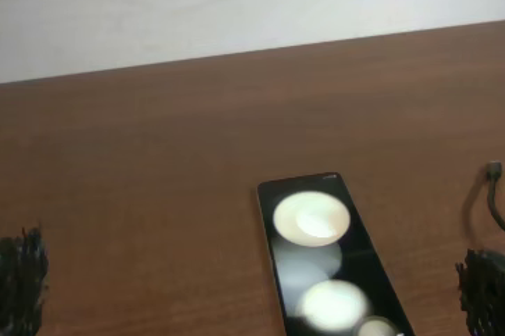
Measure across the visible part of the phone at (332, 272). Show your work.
True size: about 7.1 cm
Opposite edges: (275, 284), (380, 262)
Size in pixels = sqrt((380 - 275)^2 + (284 - 262)^2) = 107 px
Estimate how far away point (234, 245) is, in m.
0.327
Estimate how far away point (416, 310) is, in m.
0.271
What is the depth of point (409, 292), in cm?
28.2
